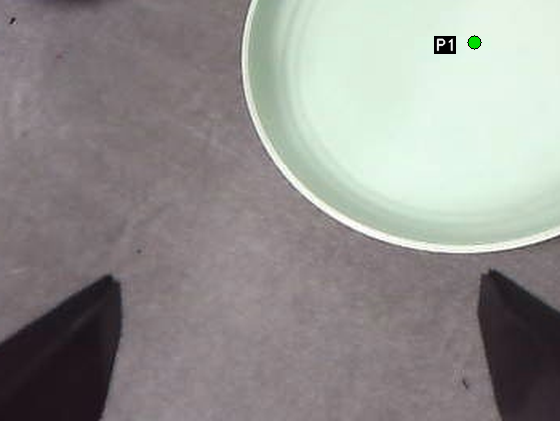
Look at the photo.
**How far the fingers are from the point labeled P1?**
248 mm

